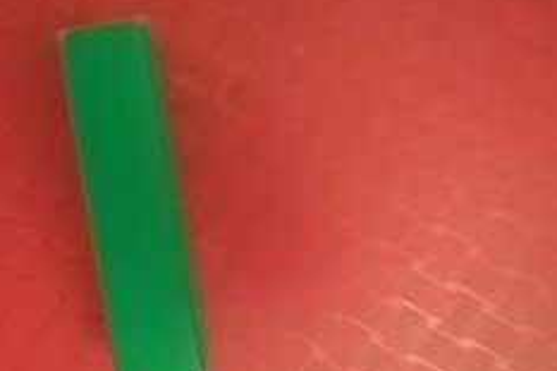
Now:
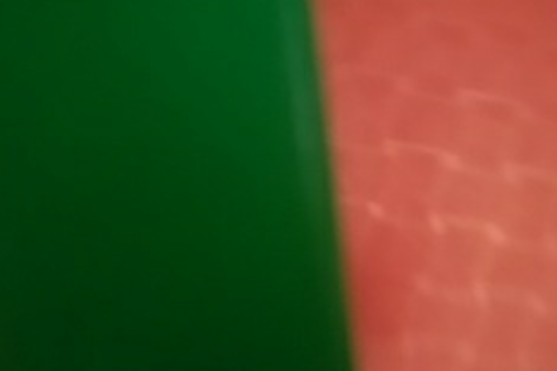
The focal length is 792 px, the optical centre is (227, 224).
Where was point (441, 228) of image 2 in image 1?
[479, 278]
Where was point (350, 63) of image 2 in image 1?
[461, 143]
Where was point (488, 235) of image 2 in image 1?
[509, 297]
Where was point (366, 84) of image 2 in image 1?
[467, 161]
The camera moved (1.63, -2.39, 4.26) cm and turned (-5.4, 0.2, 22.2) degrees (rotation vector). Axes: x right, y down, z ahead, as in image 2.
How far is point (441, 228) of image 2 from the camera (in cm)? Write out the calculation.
In image 1: (479, 278)
Lens distortion: small
Corrected for the turn = (479, 278) rotated by (5.4, -0.2, -22.2) degrees = (464, 106)
Shift in y = 106 - 228 = -122 px
Pixels from centre = 106 - 224 = -118 px
Depth = (focal length * move down - pixels from centre * move ahead) / shift = (792 * (-2.39) - (-118) * 4.26) / (-122) = (-1892.88 - (-502.68)) / (-122) = -1390.2 / (-122) = 11.4 cm
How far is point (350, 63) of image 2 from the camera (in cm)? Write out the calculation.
In image 1: (461, 143)
Lens distortion: small
Corrected for the turn = (461, 143) rotated by (5.4, -0.2, -22.2) degrees = (399, -15)
Shift in y = -15 - 63 = -78 px
Pixels from centre = -15 - 224 = -239 px
Depth = (focal length * move down - pixels from centre * move ahead) / shift = (792 * (-2.39) - (-239) * 4.26) / (-78) = (-1892.88 - (-1018.14)) / (-78) = -874.74 / (-78) = 11.2 cm
